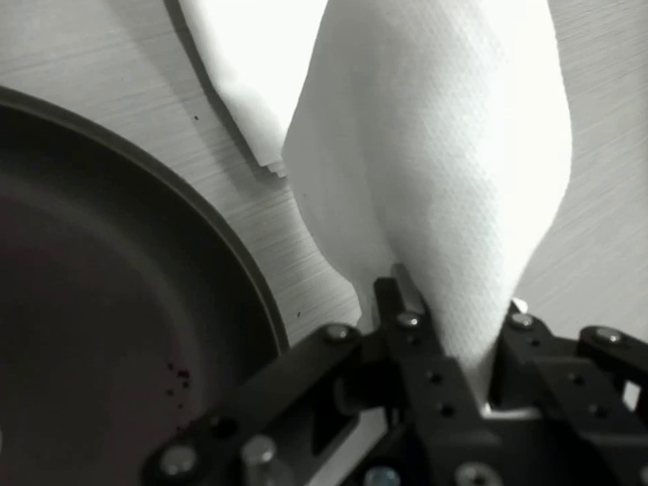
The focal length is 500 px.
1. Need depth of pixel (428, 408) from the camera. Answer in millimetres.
about 89 millimetres
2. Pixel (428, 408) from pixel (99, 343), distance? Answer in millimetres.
about 217 millimetres
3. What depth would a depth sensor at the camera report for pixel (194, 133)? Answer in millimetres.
about 273 millimetres
